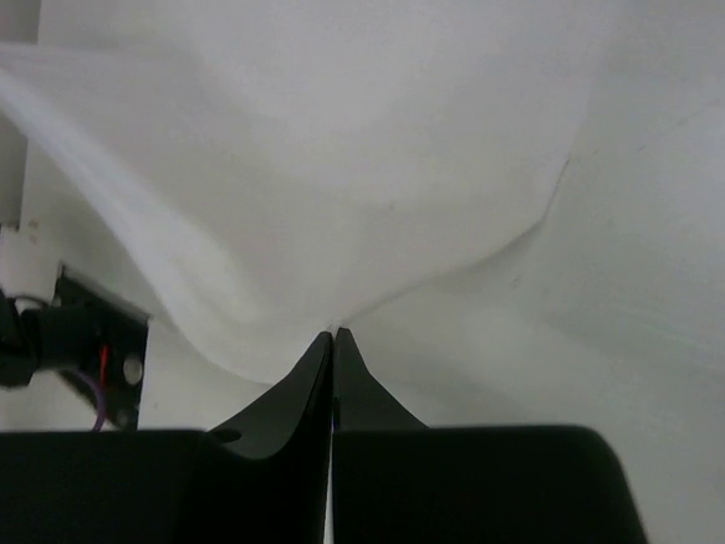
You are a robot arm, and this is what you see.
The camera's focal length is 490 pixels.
Between the surface at (35, 170) and the surface at (393, 258), the one more in the foreground is the surface at (393, 258).
Relative to the camera, the surface at (264, 237) is deeper than the surface at (506, 430) by 0.276 m.
Of the pair the surface at (504, 506) and the surface at (688, 211), the one farther out is the surface at (688, 211).
